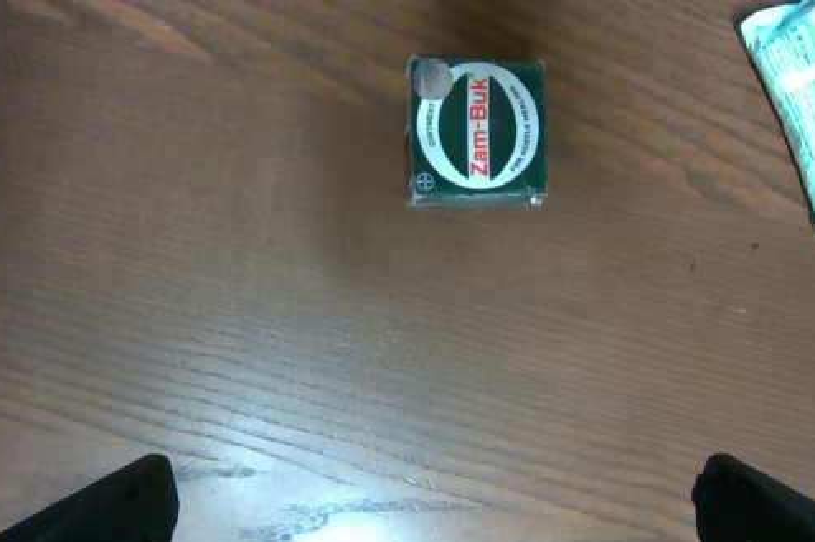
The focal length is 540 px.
**Question:** Which way — right or left — should the gripper move to back off from the small green Zam-Buk box at <479, 98>?
**Answer:** Left

**Question:** i'm wondering: would 10 cm forward leave the fingertips short of the small green Zam-Buk box at <479, 98>? Write 1 for yes and 0 for no.
**Answer:** 1

